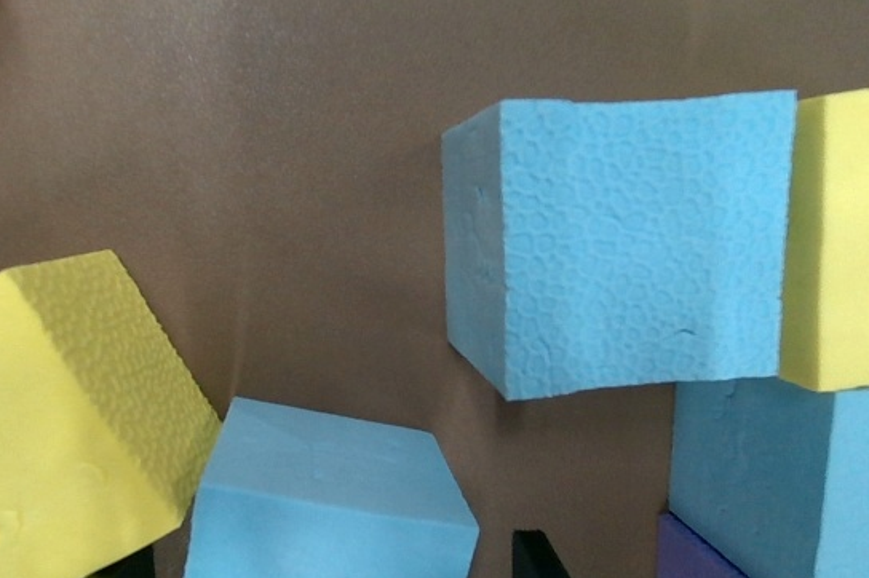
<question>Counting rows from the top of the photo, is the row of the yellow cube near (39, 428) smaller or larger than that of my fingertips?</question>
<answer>smaller</answer>
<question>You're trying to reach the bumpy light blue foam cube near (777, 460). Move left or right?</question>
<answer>right</answer>
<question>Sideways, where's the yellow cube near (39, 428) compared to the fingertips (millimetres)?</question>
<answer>left 54</answer>
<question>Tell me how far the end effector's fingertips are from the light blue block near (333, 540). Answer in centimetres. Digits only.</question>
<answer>3.8</answer>
